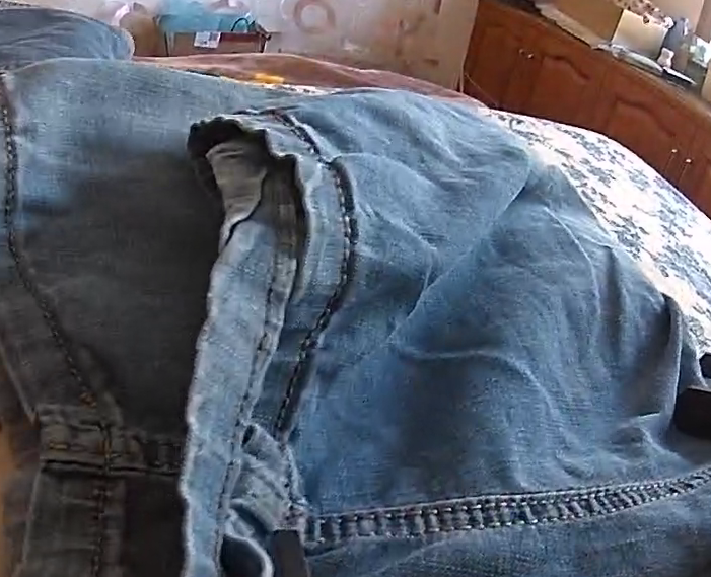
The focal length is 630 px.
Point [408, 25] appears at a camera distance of 217.1cm.
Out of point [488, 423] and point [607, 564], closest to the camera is point [607, 564].
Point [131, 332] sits 14.9cm from the camera.
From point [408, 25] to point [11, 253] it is 226.2cm.
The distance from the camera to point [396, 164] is 19.8cm.
